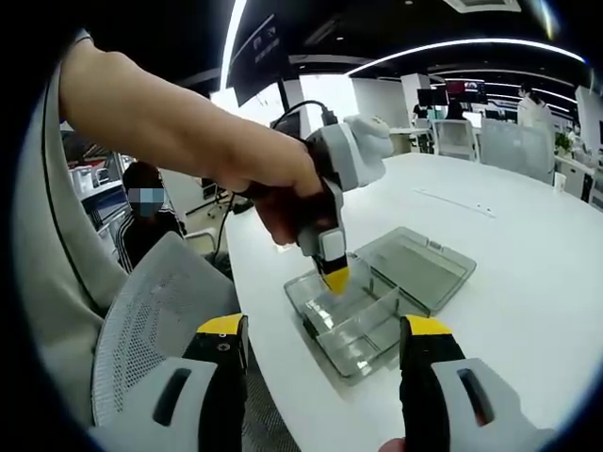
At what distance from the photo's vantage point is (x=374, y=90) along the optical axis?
172.48 inches

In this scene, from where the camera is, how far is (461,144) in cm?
157.5

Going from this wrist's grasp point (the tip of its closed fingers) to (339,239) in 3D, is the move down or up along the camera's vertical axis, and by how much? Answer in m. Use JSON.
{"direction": "up", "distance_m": 0.046}

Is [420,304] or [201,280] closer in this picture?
[420,304]

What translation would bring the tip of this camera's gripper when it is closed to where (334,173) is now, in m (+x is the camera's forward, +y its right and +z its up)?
(0.041, 0.004, 0.104)

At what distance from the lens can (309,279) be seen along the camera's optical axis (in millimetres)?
284

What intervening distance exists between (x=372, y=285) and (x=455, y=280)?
0.125m

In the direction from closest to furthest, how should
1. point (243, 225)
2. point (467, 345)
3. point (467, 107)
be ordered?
point (467, 345) < point (243, 225) < point (467, 107)

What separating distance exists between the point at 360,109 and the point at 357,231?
5260mm

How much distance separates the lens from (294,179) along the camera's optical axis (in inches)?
6.27

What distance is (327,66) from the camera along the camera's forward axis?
140.40 inches

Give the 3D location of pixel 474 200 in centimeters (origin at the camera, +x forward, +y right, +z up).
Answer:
(44.8, 46.1, 8.7)

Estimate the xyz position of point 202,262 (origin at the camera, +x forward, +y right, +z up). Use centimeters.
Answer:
(32.9, -22.0, -6.2)

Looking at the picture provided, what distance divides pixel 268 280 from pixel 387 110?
19.442ft

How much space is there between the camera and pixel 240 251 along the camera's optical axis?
474 mm

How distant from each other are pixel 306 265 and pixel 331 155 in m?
0.252

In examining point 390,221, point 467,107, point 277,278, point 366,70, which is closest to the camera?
point 277,278

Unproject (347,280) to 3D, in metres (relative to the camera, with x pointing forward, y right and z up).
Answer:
(0.217, 0.033, -0.057)

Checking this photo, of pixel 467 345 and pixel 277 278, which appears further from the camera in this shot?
pixel 277 278

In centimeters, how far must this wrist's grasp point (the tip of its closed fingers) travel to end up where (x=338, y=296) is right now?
16.9

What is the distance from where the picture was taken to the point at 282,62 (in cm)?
59.2

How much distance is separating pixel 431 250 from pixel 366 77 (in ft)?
19.175

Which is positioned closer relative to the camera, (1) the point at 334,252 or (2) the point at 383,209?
(1) the point at 334,252

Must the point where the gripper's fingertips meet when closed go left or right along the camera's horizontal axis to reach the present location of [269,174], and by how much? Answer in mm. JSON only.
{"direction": "left", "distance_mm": 49}

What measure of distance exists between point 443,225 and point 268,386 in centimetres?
44.3

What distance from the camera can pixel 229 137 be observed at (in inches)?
5.00

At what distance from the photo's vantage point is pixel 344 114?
14.562ft
